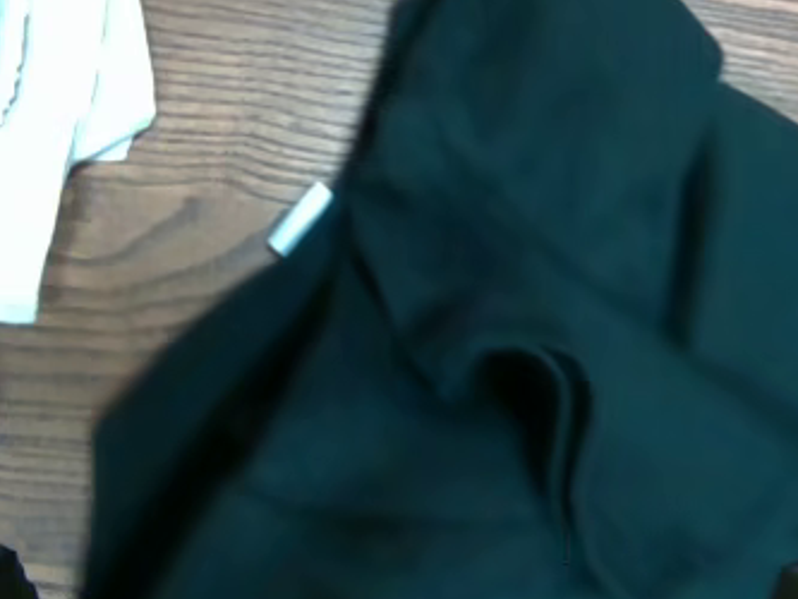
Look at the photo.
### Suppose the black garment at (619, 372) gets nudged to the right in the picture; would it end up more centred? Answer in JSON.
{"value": "no"}

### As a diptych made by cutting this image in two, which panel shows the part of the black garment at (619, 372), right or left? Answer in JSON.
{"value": "right"}

